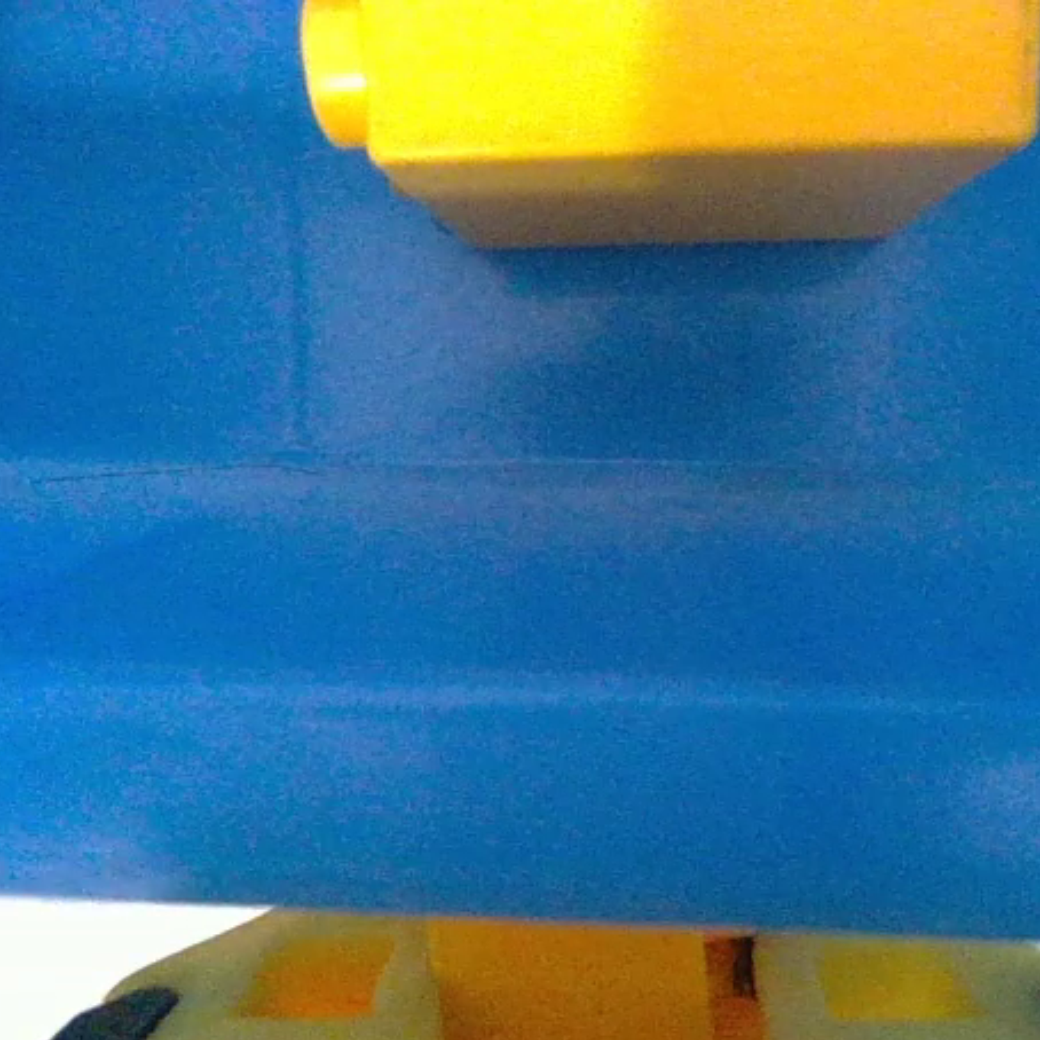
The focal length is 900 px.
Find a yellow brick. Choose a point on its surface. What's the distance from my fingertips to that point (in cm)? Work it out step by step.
Where the fingertips would meet: pixel (608, 892), depth ≈ 9.3 cm
Yellow brick: pixel (674, 104), depth ≈ 5.0 cm
Forward = object depth − fingertip depth = 5.0 − 9.3 = -4.3 cm
Right of the fingertips ≈ 0.3 cm
Down from the fingertips ≈ -6.0 cm
Distance = √(forward² + right² + down²) = √((-4.3)² + 0.3² + (-6.0)²) = 7.4 cm
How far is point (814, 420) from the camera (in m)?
0.08
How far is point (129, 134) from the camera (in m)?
0.08
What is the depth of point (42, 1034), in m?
0.10
